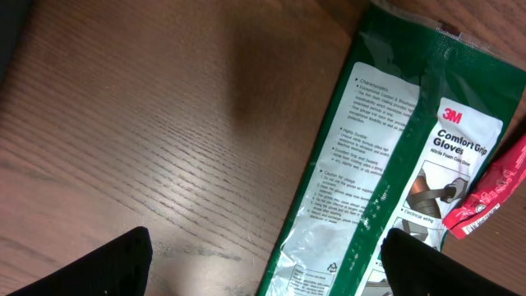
Determine if the end effector, advanced 5 centimeters along its pointing direction, would still be short of the red crinkled plastic snack packet @ column 503, row 178. (yes/no)
yes
The red crinkled plastic snack packet @ column 503, row 178, relative to the gripper: left side or right side?
Aligning the TCP with the red crinkled plastic snack packet @ column 503, row 178 requires a shift to the right.
